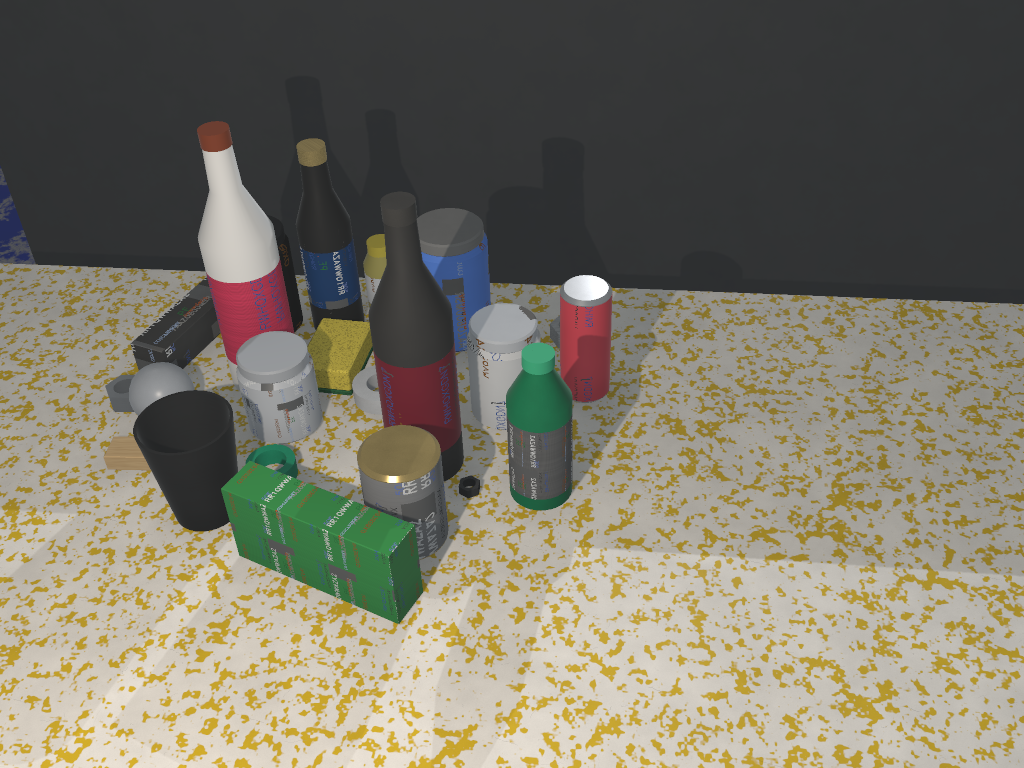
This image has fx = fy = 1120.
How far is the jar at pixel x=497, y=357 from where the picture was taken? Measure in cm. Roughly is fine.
Looks like 111 cm.
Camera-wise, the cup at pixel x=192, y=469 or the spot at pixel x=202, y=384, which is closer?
That's the cup at pixel x=192, y=469.
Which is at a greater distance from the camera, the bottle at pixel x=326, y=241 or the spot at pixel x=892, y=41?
The spot at pixel x=892, y=41 is the more distant one.
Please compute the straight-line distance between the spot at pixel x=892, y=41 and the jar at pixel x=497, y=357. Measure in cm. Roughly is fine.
~72 cm
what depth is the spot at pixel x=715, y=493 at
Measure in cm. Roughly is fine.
Approximately 109 cm.
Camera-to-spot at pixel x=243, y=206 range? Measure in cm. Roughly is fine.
About 110 cm.
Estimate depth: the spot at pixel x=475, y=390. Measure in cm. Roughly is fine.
115 cm, roughly.
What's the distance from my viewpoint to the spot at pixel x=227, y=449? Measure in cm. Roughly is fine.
Looks like 103 cm.
